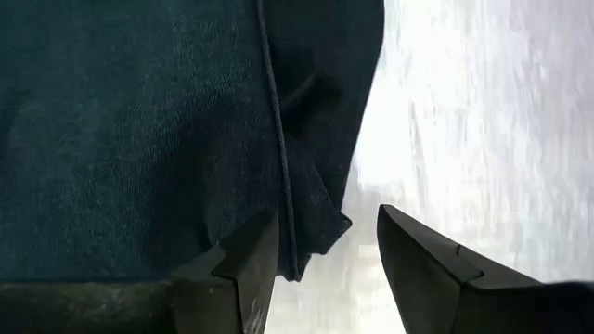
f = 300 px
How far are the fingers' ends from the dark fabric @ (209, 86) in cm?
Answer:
about 9.0 cm
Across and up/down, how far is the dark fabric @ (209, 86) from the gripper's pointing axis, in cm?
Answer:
left: 5.5 cm and up: 4.1 cm
